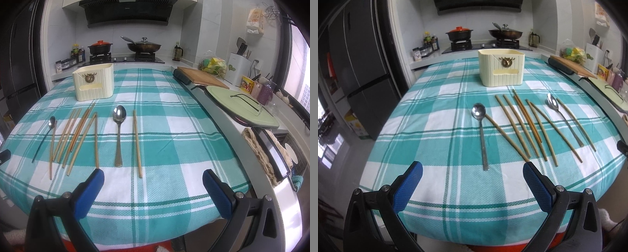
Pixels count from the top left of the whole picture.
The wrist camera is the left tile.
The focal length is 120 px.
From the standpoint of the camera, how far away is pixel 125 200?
17.0 centimetres

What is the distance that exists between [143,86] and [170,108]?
22.8 centimetres

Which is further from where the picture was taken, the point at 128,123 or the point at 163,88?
the point at 163,88

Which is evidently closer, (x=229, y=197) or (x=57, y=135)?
(x=229, y=197)

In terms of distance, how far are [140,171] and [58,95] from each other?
1.946 ft

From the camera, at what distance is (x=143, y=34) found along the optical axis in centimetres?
97.7

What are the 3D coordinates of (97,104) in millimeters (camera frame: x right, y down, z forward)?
(-200, -110, 394)

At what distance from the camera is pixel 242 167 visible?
0.228 meters

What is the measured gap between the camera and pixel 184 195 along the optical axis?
0.601 ft

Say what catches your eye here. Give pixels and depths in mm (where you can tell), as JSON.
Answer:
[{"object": "wooden chopping board", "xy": [201, 79], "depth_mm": 489}, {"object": "red-lidded pot", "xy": [99, 47], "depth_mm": 770}, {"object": "gas hob", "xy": [126, 58], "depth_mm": 812}, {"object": "black extractor hood", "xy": [128, 11]}, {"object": "teal checked cloth", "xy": [164, 126], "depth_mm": 325}, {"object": "knife block", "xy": [239, 71], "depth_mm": 584}]

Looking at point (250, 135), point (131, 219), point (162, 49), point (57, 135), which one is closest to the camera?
point (131, 219)

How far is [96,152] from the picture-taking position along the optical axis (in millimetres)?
236

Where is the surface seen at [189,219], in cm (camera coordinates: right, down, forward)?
(6.1, 14.3, 15.5)

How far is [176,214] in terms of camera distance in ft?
0.522

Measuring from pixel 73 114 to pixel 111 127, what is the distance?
0.565 ft

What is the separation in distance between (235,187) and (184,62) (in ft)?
3.857

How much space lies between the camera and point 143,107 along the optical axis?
39.2cm

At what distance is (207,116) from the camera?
1.260 ft
